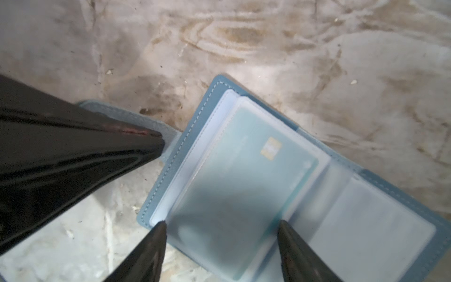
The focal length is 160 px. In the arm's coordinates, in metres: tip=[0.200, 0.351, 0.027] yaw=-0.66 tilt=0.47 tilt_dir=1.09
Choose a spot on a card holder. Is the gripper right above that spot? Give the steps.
Card holder: pixel (197, 115)
Going straight down, the gripper lands at: (220, 229)
Gap right in the picture ≈ -0.013 m
Gap up in the picture ≈ 0.063 m
Picture right, in the arm's axes = (cos(yaw), sin(yaw)) = (cos(-0.66), sin(-0.66)) = (0.790, -0.613)
Picture up, in the arm's axes = (-sin(yaw), cos(yaw)) = (0.613, 0.790)
Move = gap right × picture right + gap up × picture up = -0.013 × (0.790, -0.613) + 0.063 × (0.613, 0.790) = (0.028, 0.058) m
Goal = tip + move = (0.200, 0.351) + (0.028, 0.058) = (0.228, 0.409) m
Length of the move = √(0.028² + 0.058²) = 0.064 m
Lined up (within 0.02 m)? 0.064 ≥ 0.02, so no
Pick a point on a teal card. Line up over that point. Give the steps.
Teal card: pixel (263, 170)
Going straight down, the gripper lands at: (220, 229)
Gap right in the picture ≈ 0.025 m
Gap up in the picture ≈ 0.032 m
Picture right, in the arm's axes = (cos(yaw), sin(yaw)) = (cos(-0.66), sin(-0.66)) = (0.790, -0.613)
Picture up, in the arm's axes = (-sin(yaw), cos(yaw)) = (0.613, 0.790)
Move = gap right × picture right + gap up × picture up = 0.025 × (0.790, -0.613) + 0.032 × (0.613, 0.790) = (0.039, 0.010) m
Goal = tip + move = (0.200, 0.351) + (0.039, 0.010) = (0.239, 0.361) m
Length of the move = √(0.039² + 0.010²) = 0.040 m
Lined up to begin with (within 0.02 m)? 0.040 ≥ 0.02, so no
